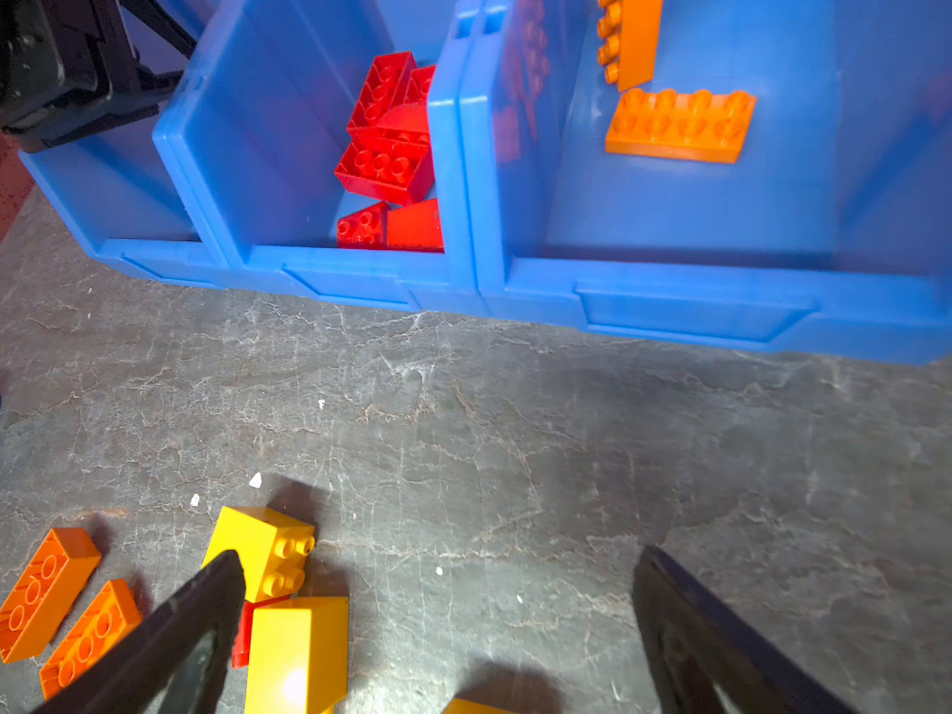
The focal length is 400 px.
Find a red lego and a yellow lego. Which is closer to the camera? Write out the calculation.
Red lego: at (362, 229), depth ≈ 25.6 cm
Yellow lego: at (271, 539), depth ≈ 19.4 cm
Compare the depths: 19.4 < 25.6
Answer: yellow lego
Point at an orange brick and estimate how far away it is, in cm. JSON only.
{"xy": [53, 581], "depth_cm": 24.8}
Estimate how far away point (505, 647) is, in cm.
17.3
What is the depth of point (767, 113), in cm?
20.5
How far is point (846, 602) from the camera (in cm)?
14.1
